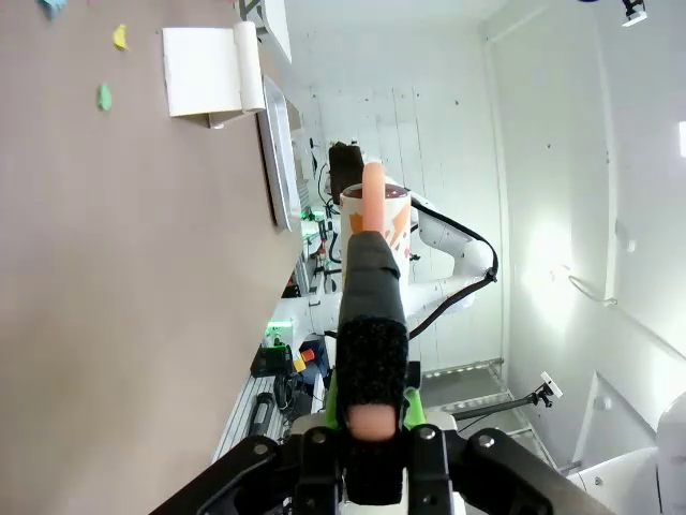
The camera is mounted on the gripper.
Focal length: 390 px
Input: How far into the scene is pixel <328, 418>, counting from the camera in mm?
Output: 114 mm
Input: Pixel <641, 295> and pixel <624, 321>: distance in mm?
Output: 266 mm
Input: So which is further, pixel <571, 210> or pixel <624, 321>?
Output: pixel <571, 210>
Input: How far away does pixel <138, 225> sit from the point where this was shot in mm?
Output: 285 mm
